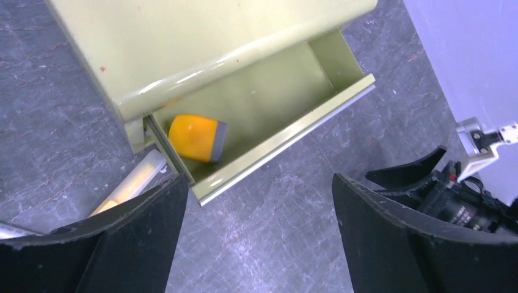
The left/right gap between the gripper fingers and the grey cap seen at <218, 142> measures 41 millimeters to the left.
The grey cap seen at <218, 142> is at a depth of 258 millimeters.
